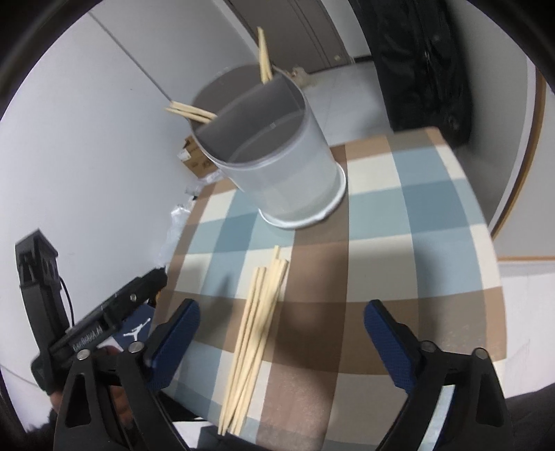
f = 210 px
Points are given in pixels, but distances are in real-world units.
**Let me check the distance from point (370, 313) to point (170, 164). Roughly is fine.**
~1255 millimeters

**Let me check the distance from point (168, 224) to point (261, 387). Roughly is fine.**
~1083 millimeters

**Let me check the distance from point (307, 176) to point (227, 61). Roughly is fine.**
~2000 millimeters

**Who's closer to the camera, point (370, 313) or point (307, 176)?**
point (370, 313)

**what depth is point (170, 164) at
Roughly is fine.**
~1036 millimeters

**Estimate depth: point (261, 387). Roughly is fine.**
~166 millimeters

